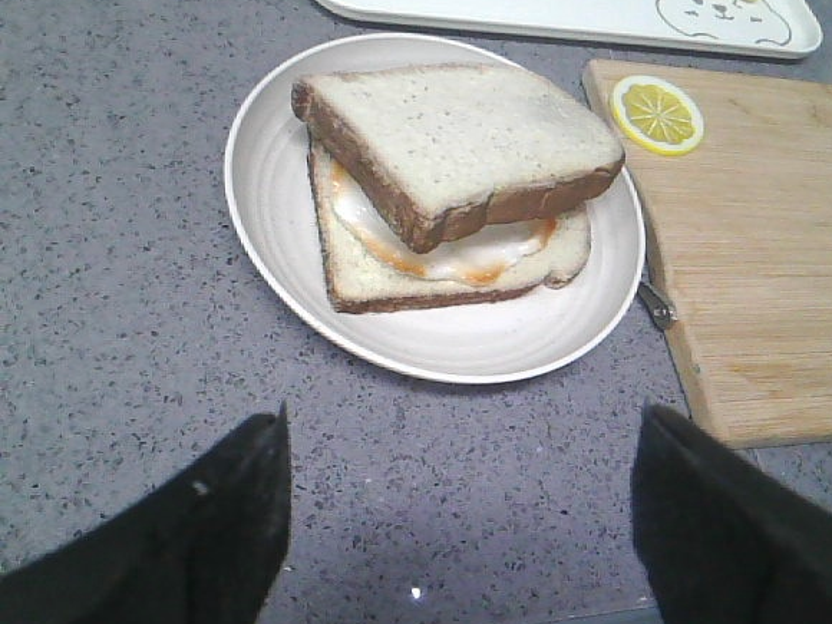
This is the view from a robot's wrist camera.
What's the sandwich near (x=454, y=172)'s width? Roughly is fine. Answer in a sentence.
The true width of the sandwich near (x=454, y=172) is 0.14 m.

